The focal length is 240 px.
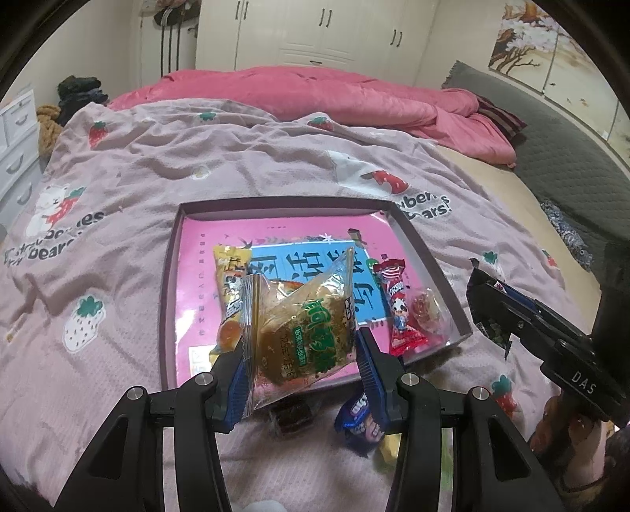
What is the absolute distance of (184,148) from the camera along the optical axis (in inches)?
13.49

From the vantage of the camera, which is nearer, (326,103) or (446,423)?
(446,423)

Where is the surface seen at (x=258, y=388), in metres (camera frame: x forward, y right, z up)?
(0.098, -0.023, -0.053)

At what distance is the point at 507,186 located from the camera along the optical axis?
2.408 feet

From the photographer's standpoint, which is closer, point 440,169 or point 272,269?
point 272,269

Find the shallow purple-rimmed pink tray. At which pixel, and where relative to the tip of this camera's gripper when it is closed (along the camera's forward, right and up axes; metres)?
(169,284), offset (0.076, -0.135, 0.021)

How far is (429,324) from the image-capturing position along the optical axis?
0.711 ft

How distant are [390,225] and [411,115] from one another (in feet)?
2.243

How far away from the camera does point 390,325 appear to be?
0.243 meters

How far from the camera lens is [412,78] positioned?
6.569 feet

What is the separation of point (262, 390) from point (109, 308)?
21.8 centimetres

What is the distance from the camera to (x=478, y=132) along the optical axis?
91.5cm

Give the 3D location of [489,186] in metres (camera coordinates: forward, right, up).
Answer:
(0.628, 0.614, 0.283)

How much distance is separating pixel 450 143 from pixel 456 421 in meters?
1.073

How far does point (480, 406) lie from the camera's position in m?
0.055

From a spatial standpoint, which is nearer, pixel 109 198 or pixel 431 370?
pixel 431 370

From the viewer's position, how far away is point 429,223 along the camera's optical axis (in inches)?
14.03

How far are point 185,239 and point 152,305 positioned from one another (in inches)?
3.44
